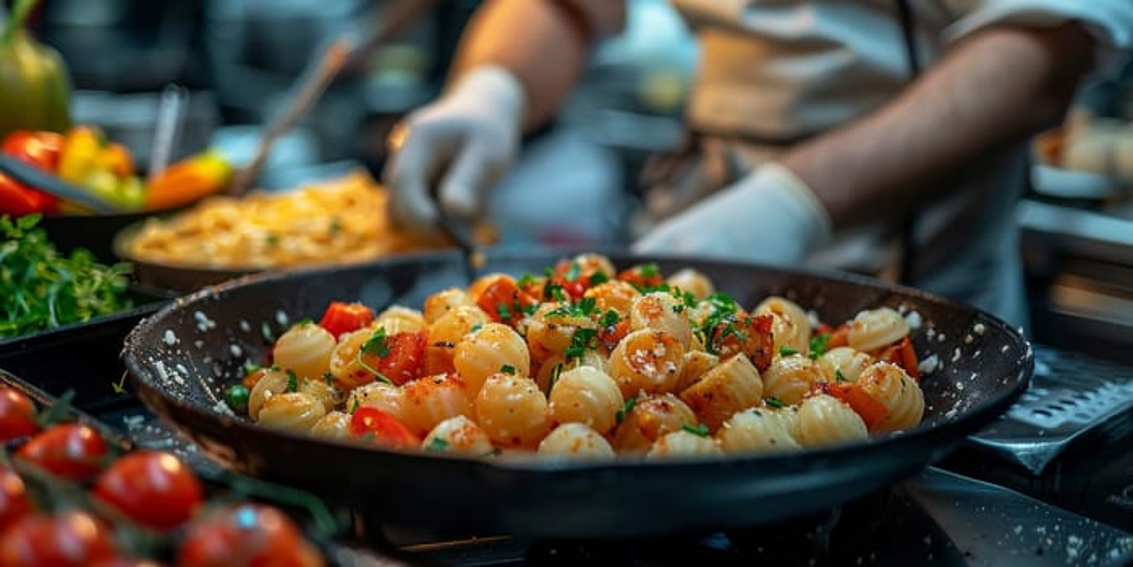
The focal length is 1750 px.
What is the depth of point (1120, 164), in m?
1.447
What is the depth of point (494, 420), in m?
0.633
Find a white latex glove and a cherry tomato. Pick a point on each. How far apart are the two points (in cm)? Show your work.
White latex glove: at (746, 222), depth ≈ 101.1 cm
Cherry tomato: at (151, 488), depth ≈ 52.5 cm
Difference in the image plane ≈ 24.8 cm
Depth difference = 101.1 - 52.5 = 48.6 cm
Distance = sqrt(difference in the image plane^2 + depth difference^2) = sqrt(24.8^2 + 48.6^2) = 54.6 cm
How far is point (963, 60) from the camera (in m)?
1.060
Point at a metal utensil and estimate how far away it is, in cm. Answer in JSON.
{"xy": [167, 128], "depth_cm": 126.1}
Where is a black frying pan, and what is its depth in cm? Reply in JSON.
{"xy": [557, 485], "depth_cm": 55.1}
